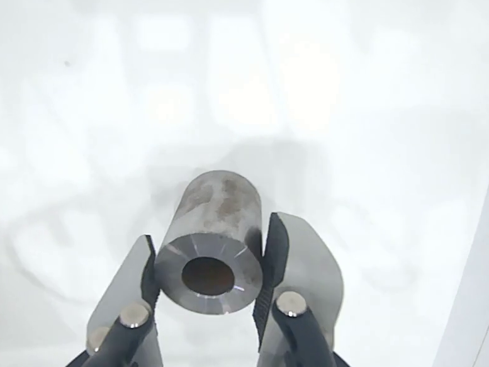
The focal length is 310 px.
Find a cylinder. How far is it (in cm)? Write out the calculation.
Position in the image: (207, 267)
Opposite edges: (162, 242), (261, 242)
Span in the image = 261 − 162 = 99 px
Actual span ≈ 3.3 cm
Distance from the camera = focal length × actual span ÷ span in the image = 310 × 3.3 ÷ 99 = 10.3 cm
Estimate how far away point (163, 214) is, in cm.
15.2
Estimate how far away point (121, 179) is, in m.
0.142
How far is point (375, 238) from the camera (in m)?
0.144
